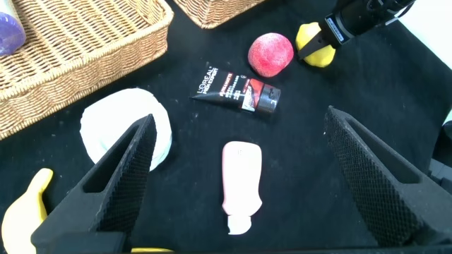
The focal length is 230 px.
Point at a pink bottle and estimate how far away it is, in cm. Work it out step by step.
Position in the image: (241, 176)
Endpoints: (241, 142), (241, 233)
Size in the image = 233 - 142 = 91 px
Actual size ≈ 11.3 cm
Distance from the camera = focal length * actual size / size in the image = 230 * 11.3 / 91 = 28.6 cm
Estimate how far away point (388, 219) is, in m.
0.076
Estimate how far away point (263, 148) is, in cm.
35.0
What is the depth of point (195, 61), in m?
0.374
